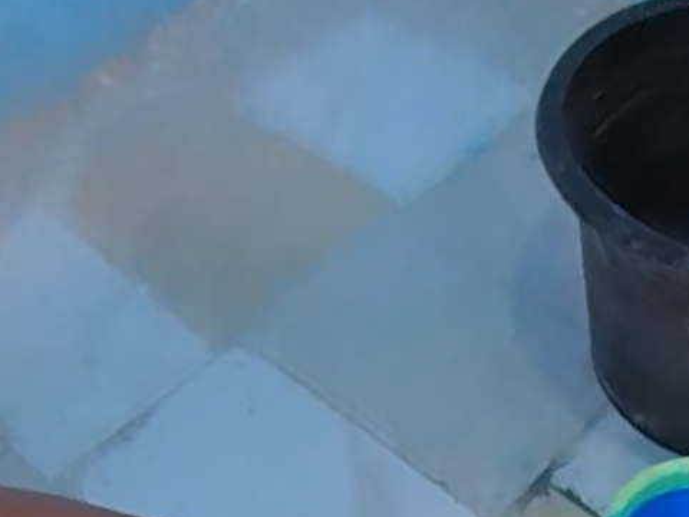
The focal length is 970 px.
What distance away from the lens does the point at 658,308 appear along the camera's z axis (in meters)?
0.600

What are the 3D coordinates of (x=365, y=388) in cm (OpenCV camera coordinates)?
(1.8, 10.9, 80.9)

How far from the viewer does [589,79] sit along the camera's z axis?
2.280ft

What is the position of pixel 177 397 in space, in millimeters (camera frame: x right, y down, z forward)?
(-135, 114, 809)

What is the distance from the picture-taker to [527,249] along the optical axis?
2.909 feet

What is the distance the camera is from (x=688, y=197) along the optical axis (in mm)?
735

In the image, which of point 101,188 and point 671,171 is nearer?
point 671,171

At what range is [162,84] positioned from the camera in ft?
3.521

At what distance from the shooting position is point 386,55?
3.534 feet

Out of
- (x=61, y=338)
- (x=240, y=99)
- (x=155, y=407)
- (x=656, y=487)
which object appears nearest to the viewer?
(x=656, y=487)

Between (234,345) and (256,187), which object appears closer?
(234,345)

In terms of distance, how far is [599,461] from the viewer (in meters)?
0.720

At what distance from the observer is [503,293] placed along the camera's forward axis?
87.0cm

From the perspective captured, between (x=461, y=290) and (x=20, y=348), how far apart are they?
40.3 centimetres

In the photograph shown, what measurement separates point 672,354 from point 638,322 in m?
0.031

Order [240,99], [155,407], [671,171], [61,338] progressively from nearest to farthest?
1. [671,171]
2. [155,407]
3. [61,338]
4. [240,99]

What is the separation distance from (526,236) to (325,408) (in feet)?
0.833

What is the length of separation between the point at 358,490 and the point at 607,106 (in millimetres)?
345

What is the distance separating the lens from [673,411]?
67.7cm

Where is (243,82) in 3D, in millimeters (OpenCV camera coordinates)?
(-105, -187, 1076)

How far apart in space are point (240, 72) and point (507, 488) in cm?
57.9

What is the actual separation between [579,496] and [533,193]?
32.6 cm

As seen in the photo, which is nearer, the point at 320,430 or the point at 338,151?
the point at 320,430
